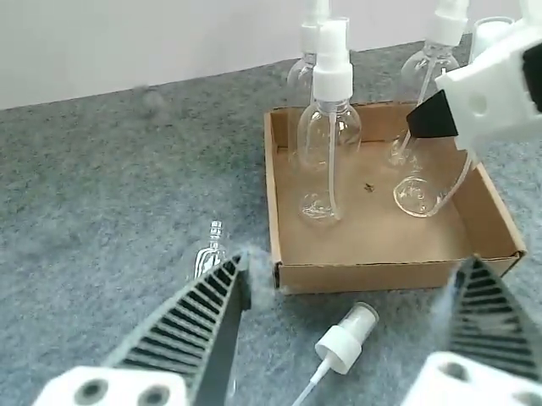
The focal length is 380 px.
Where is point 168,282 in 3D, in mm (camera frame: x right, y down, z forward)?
(-73, 57, 272)

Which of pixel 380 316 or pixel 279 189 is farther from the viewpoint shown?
pixel 279 189

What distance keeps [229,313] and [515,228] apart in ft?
0.689

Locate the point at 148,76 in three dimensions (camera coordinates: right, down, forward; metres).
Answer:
(-0.135, -0.140, 0.427)

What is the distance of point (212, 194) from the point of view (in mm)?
324

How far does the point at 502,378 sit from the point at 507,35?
15.7cm

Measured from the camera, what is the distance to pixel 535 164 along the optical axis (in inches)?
12.95

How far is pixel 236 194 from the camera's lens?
12.70 inches

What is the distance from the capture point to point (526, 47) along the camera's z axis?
143mm

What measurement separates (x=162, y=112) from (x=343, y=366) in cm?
30.2

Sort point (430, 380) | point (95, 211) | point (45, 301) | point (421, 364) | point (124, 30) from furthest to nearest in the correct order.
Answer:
point (124, 30), point (95, 211), point (45, 301), point (421, 364), point (430, 380)

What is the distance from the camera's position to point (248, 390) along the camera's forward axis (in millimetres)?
225

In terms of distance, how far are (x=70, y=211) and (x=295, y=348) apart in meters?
0.214

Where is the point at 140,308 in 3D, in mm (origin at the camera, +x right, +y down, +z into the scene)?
(-88, 72, 261)

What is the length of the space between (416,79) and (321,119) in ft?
0.313

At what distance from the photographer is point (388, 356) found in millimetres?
234

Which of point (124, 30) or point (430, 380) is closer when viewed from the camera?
point (430, 380)

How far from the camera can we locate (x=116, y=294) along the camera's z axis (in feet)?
0.878

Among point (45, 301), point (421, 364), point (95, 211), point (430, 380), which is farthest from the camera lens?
point (95, 211)

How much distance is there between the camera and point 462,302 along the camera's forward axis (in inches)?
3.80

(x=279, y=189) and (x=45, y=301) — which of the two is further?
(x=279, y=189)

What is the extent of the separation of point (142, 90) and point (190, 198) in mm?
178

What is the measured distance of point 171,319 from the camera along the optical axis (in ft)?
0.311
